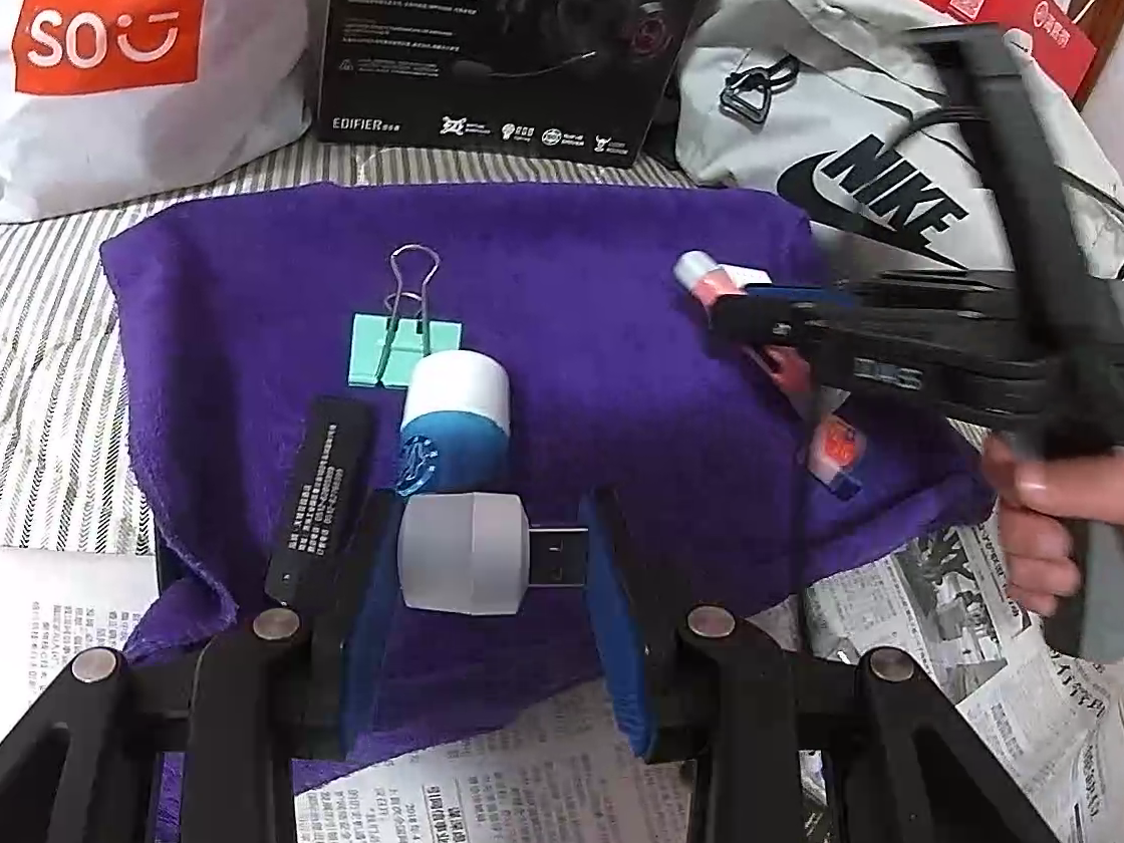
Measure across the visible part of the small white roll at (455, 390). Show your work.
Physical span ≈ 3.3 cm
Edge pixels: (409, 387), (508, 394)
Span in pixels = √((508 - 409)² + (394 - 387)²) = 99 px
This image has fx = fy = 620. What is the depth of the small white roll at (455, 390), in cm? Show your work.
Distance = focal length × physical span / span in pixels = 620 × 3.3 / 99 = 20.7 cm
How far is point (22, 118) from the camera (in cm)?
20.0
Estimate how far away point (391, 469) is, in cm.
21.0
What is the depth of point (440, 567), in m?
0.102
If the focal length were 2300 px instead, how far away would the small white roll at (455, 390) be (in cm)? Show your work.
Distance = focal length × physical span / span in pixels = 2300 × 3.3 / 99 = 76.7 cm
